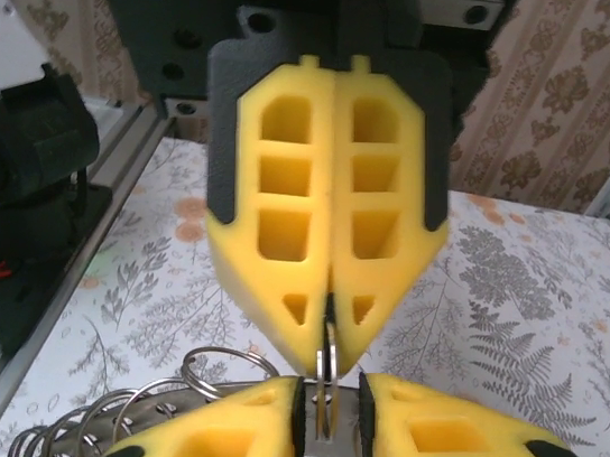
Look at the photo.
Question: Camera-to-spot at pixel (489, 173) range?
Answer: 70.1 centimeters.

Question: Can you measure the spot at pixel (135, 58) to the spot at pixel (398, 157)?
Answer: 7.3 centimeters.

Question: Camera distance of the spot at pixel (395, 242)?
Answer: 9.3 centimeters.

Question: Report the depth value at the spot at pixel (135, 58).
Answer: 11.5 centimeters.

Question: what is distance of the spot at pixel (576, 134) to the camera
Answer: 65.9 centimeters.

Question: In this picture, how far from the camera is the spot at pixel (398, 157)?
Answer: 9.2 centimeters.

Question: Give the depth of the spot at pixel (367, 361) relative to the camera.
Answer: 35.9 centimeters.

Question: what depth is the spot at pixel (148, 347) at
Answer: 33.1 centimeters.

